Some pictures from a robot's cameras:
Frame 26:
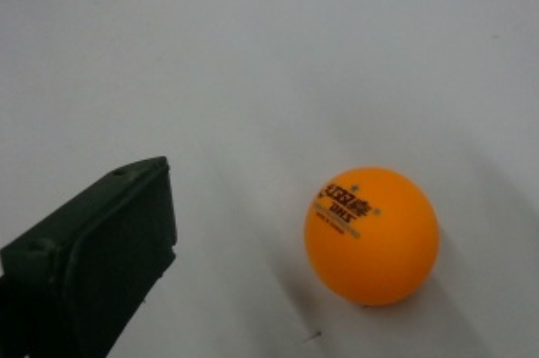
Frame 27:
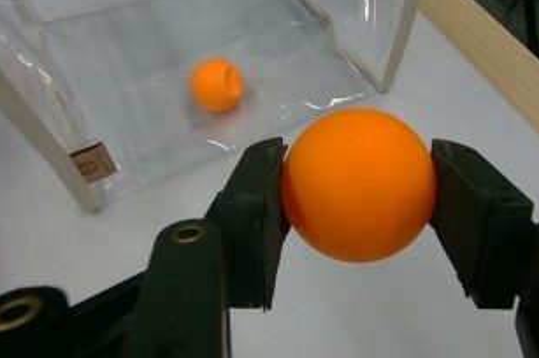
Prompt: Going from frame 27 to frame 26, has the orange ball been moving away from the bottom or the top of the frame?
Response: the top

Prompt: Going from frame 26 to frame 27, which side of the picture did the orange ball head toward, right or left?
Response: left

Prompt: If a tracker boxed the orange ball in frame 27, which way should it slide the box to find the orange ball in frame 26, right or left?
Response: right

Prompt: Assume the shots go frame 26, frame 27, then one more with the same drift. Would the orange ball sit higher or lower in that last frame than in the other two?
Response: higher

